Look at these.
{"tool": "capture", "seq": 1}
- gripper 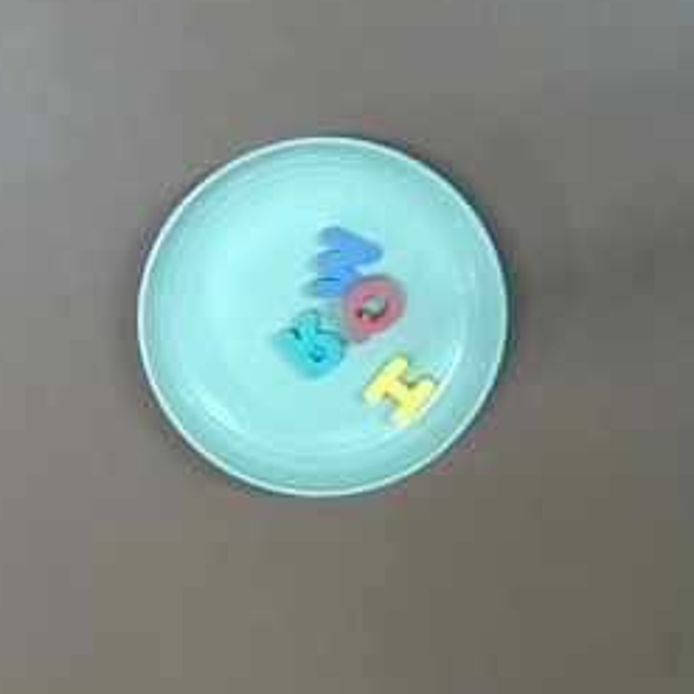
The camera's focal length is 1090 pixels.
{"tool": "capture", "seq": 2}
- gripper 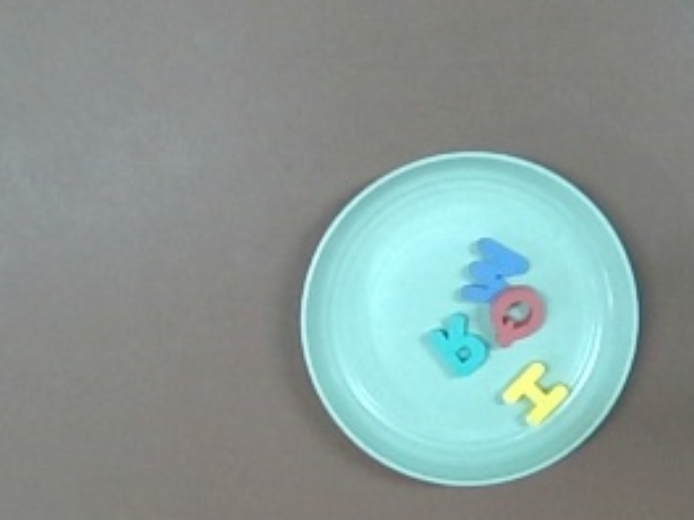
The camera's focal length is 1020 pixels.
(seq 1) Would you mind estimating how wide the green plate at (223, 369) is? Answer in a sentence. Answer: The real-world width of the green plate at (223, 369) is close to 0.201 meters.
